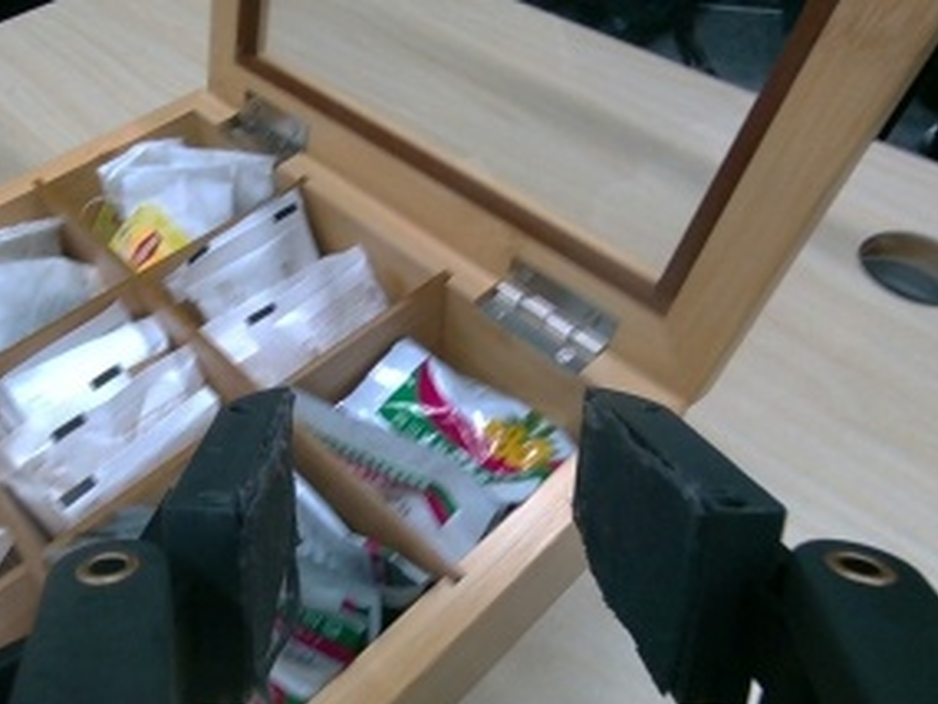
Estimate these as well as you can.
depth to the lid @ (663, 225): 7.7in
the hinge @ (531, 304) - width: 0.7in
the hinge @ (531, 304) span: 1.4in
